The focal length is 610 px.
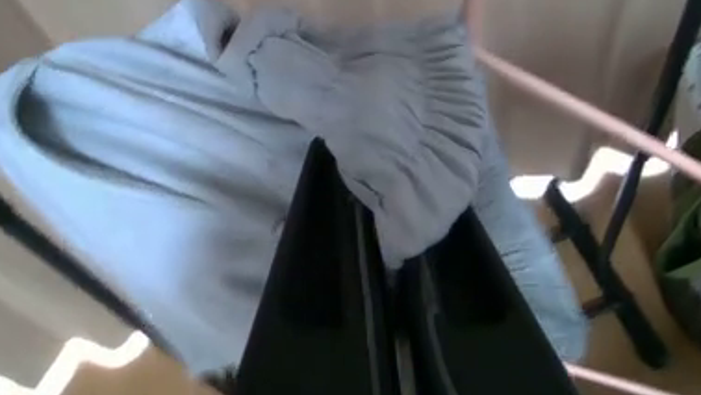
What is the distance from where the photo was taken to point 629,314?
110.9 cm

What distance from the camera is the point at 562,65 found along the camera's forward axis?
3.078ft

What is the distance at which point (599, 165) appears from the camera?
122.6 centimetres

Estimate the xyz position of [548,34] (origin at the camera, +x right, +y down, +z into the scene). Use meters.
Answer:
(0.285, -0.238, 0.879)

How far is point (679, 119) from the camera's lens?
0.83m

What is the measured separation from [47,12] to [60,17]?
1.4 cm

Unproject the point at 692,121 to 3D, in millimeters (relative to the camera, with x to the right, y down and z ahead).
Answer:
(449, -101, 808)

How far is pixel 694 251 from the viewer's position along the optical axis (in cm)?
77.3

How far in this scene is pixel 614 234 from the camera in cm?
104.0

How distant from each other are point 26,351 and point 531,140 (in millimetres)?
1035

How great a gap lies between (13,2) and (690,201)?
0.82 meters

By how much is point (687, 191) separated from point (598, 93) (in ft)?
1.03

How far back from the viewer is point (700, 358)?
1072 mm

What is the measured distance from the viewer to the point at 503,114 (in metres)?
1.00

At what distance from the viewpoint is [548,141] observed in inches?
43.68

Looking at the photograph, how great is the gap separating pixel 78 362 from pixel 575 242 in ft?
3.45

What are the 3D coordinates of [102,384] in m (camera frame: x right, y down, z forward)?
(-0.521, 0.392, 1.255)

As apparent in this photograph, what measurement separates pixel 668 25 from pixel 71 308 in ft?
3.58
